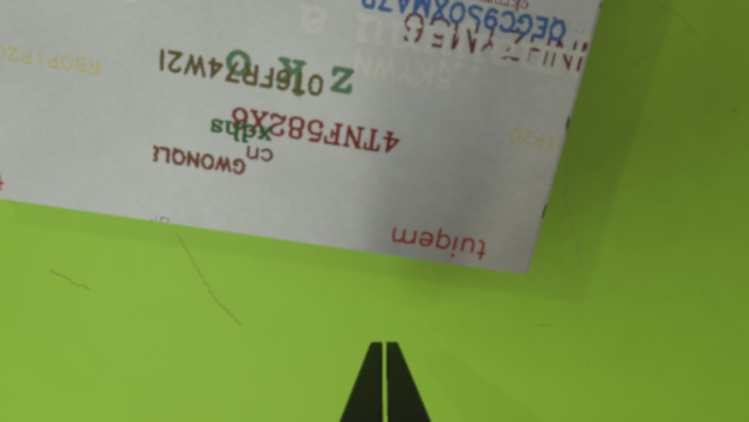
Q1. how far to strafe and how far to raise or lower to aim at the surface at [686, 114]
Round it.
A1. Right 0.08 m / up 0.06 m

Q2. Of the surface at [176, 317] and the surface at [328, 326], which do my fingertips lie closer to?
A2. The surface at [328, 326]

